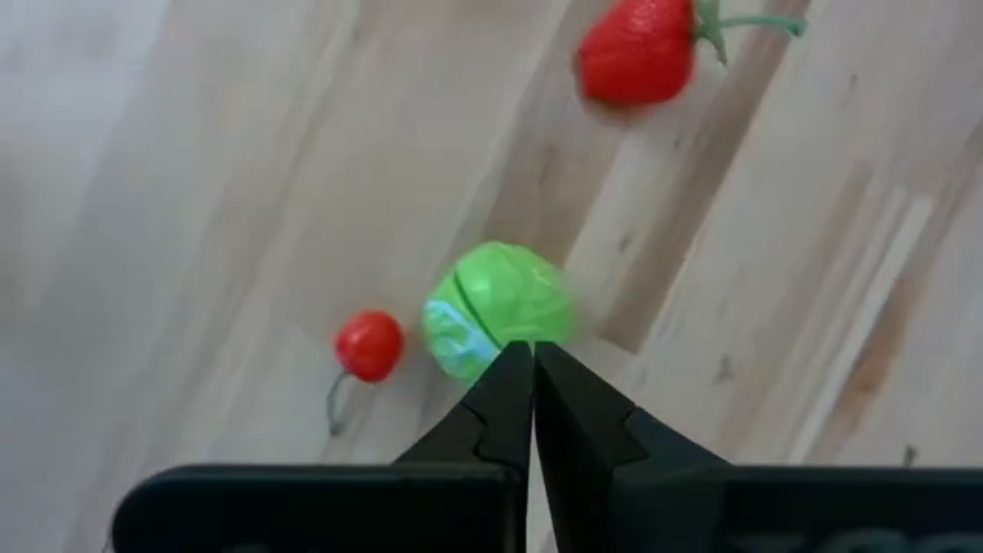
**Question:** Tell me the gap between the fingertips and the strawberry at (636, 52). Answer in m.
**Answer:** The gap from the gripper tips to the strawberry at (636, 52) is around 0.115 m.

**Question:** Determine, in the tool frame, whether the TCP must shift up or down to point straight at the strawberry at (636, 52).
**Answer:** To aim directly at the strawberry at (636, 52), the end effector must shift, in its own frame, up.

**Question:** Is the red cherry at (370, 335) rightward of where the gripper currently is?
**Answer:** No.

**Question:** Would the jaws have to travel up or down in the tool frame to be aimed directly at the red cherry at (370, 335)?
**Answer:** To aim directly at the red cherry at (370, 335), the end effector must shift, in its own frame, down.

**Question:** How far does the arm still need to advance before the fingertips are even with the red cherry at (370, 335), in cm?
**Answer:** The fingertips would come level with the red cherry at (370, 335) after a forward move of 6.6 cm.

